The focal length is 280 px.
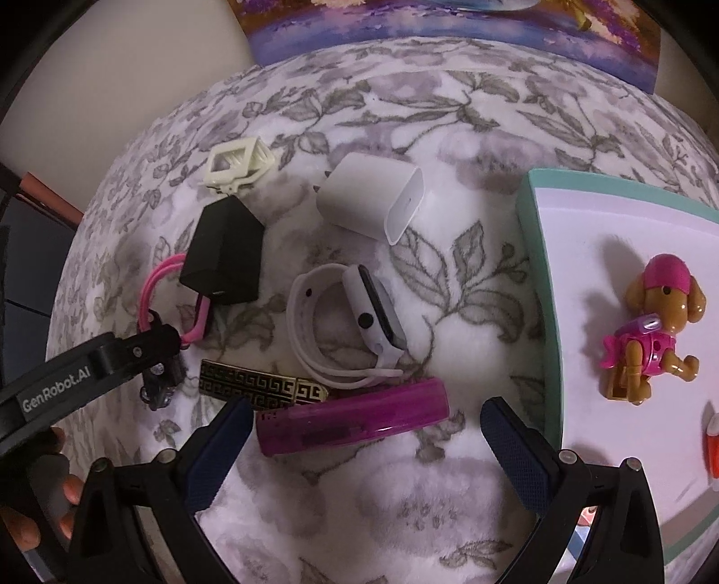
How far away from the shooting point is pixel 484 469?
101 mm

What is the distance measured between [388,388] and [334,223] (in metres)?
0.090

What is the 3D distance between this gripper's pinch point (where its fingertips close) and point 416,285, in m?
0.056

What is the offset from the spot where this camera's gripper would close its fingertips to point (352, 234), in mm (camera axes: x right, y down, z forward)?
(-8, -80, 15)

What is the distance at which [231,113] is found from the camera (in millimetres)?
230

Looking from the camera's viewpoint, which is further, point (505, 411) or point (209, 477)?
point (505, 411)

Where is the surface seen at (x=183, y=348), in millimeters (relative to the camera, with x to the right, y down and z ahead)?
(-111, 20, 142)

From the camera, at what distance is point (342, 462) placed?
4.62 inches

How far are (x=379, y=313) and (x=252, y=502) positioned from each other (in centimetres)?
12.8

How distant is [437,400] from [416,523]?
0.064 meters

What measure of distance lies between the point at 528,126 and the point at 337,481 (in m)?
0.251

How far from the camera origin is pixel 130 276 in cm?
19.8

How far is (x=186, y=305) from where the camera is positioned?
6.49 inches

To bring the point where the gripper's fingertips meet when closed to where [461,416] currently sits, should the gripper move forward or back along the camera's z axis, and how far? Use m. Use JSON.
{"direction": "back", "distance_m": 0.019}

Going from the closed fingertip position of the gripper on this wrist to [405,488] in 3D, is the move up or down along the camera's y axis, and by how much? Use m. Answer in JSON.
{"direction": "down", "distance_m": 0.042}

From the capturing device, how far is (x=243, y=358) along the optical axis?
143 mm

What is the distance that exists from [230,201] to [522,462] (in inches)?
6.90

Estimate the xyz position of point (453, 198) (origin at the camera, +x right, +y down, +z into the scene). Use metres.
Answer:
(0.049, -0.064, 0.135)

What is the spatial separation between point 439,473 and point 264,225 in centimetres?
17.1

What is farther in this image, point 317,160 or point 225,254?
point 317,160

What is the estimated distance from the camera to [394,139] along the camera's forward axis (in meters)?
0.155

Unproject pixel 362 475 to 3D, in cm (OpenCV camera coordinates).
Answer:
(-0.1, 7.4, 11.3)

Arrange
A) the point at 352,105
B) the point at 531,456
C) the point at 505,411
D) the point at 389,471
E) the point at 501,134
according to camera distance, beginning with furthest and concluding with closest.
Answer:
the point at 352,105, the point at 501,134, the point at 389,471, the point at 505,411, the point at 531,456

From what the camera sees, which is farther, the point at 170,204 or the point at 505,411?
the point at 170,204

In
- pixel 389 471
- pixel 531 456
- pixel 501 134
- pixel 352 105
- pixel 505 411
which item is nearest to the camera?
pixel 531 456

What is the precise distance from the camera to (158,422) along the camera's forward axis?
14.9 cm

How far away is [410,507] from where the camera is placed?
10.4cm
